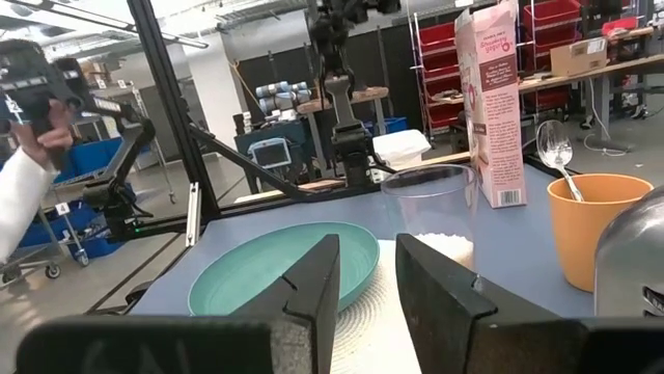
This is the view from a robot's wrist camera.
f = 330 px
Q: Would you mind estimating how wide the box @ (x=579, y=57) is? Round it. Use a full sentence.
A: Edge to edge, the box @ (x=579, y=57) spans 24 centimetres.
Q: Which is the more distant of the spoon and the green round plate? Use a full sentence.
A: Of the two, the spoon and the green round plate, the farther is the green round plate.
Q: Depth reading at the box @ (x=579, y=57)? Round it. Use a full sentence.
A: The estimated depth of the box @ (x=579, y=57) from the camera is 268 centimetres.
